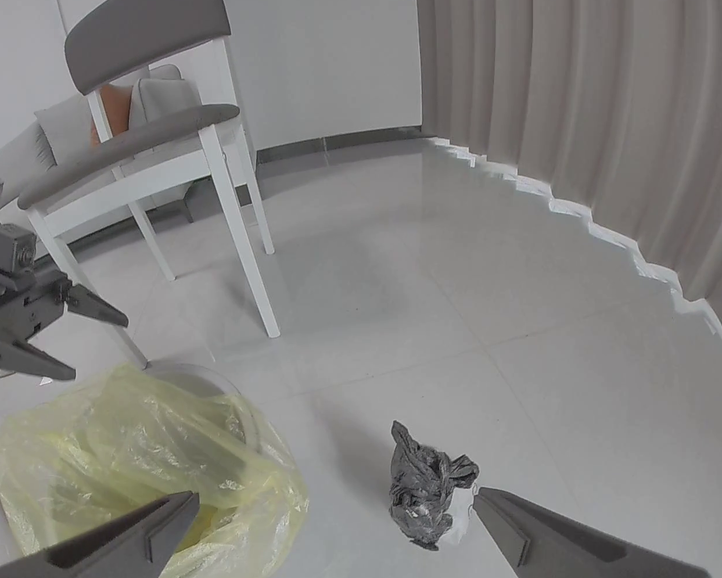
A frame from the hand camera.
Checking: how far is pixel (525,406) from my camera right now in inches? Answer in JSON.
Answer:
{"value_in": 17.8}
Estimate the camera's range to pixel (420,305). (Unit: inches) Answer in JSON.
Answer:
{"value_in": 26.3}
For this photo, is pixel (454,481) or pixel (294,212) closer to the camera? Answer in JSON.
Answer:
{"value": "pixel (454,481)"}
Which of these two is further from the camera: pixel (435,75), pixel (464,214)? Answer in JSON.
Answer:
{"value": "pixel (435,75)"}
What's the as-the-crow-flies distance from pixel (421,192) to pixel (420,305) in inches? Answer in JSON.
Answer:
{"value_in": 27.7}
